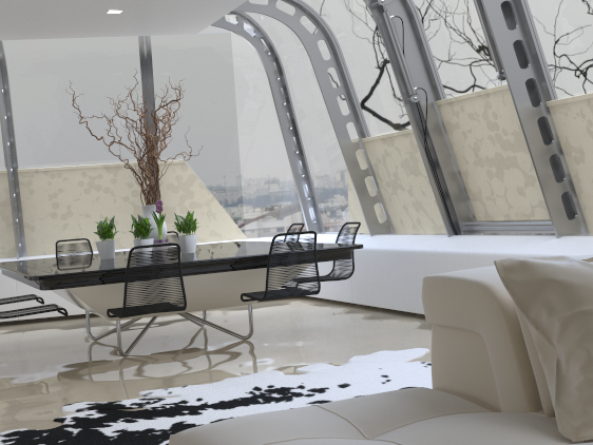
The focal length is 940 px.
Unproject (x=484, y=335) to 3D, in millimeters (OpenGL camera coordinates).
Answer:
(579, -349, -2855)

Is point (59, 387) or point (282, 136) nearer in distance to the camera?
point (59, 387)

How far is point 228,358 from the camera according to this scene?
23.3ft

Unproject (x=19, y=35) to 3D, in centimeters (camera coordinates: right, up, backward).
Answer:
(-262, 179, -908)

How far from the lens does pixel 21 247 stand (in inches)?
437

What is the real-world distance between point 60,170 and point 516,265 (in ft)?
29.2

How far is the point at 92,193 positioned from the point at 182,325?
7.99ft

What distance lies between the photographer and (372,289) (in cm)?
915

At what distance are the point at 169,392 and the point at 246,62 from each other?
5.78m

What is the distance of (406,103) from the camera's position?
810 centimetres

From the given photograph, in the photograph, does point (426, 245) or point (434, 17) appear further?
point (426, 245)

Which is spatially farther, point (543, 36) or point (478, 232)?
point (478, 232)

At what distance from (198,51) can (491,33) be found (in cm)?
475

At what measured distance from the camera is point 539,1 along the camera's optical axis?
21.4 ft

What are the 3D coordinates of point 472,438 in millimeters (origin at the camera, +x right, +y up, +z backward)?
(452, -555, -2400)

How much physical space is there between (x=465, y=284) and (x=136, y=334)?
20.9 feet

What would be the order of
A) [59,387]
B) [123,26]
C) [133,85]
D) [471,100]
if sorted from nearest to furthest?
1. [59,387]
2. [471,100]
3. [123,26]
4. [133,85]

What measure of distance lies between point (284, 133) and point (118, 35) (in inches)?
95.0

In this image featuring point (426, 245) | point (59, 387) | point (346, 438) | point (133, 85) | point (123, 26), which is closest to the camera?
point (346, 438)

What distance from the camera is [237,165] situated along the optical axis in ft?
36.8

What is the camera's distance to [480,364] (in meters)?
2.92

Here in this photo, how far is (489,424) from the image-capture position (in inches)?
97.8

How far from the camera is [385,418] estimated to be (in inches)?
108
